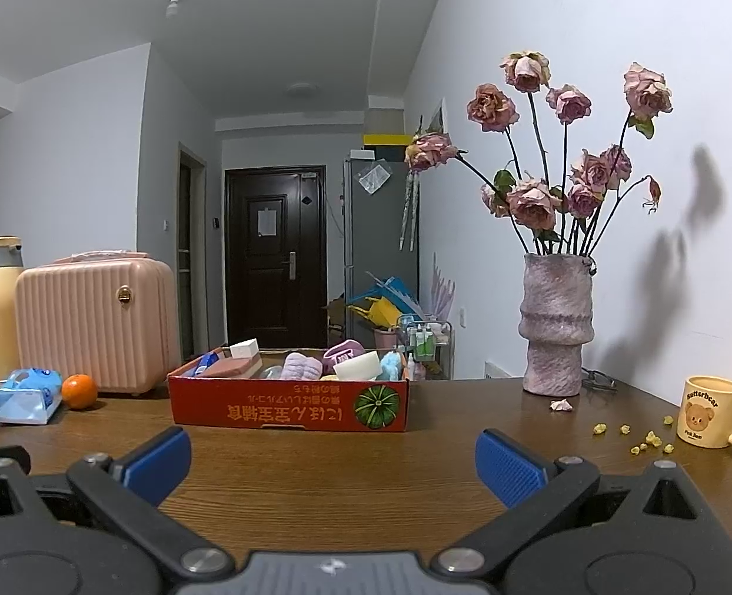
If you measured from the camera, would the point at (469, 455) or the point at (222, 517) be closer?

The point at (222, 517).

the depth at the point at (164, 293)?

71.6 cm.

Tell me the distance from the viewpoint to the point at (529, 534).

6.1 cm.

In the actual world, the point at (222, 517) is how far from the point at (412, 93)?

345.4 cm.

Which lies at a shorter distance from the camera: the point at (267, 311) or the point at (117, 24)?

The point at (117, 24).

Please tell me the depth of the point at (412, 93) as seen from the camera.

322.6 cm.

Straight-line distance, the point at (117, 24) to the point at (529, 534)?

335.2 cm.

